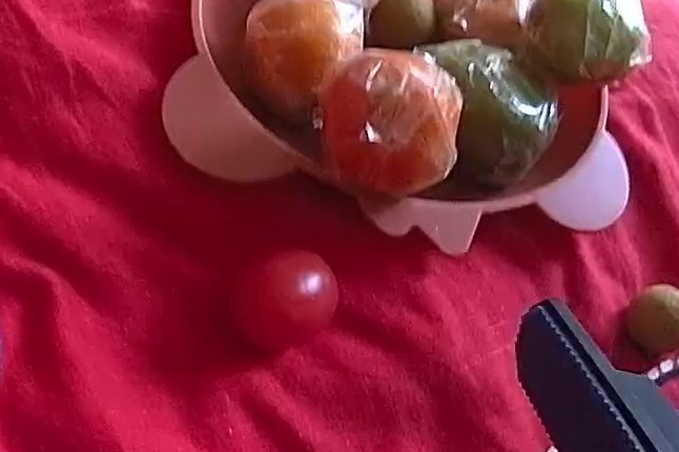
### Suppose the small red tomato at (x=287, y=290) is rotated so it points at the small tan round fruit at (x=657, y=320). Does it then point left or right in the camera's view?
Right.

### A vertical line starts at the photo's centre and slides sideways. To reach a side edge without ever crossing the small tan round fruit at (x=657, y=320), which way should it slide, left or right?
Left.

